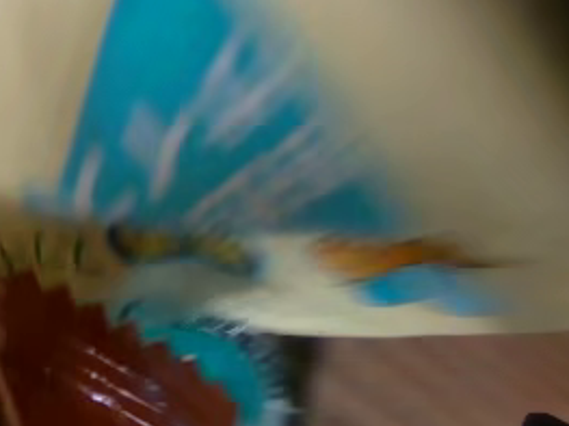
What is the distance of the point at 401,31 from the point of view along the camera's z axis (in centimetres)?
9.9

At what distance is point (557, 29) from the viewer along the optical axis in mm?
101

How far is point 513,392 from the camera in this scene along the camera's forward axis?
132mm

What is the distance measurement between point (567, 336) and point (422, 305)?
1.02 inches

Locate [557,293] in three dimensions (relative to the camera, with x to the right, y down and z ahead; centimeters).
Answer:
(4.3, 1.3, 12.1)

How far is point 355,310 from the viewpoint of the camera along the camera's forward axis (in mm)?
117

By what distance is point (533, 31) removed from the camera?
0.10 meters

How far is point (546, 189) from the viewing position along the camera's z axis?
0.365 feet

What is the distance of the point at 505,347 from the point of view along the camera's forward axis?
0.13 metres

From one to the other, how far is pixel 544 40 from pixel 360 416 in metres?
0.07

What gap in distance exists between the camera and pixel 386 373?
0.13 metres

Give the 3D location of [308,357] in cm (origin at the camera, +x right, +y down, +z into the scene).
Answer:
(0.4, 2.6, 12.7)

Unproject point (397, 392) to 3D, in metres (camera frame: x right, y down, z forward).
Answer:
(0.020, 0.033, 0.131)

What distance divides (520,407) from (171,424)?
0.07m

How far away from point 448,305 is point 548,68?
40 millimetres

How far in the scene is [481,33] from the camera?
10.0cm

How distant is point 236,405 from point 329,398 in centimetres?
3.5
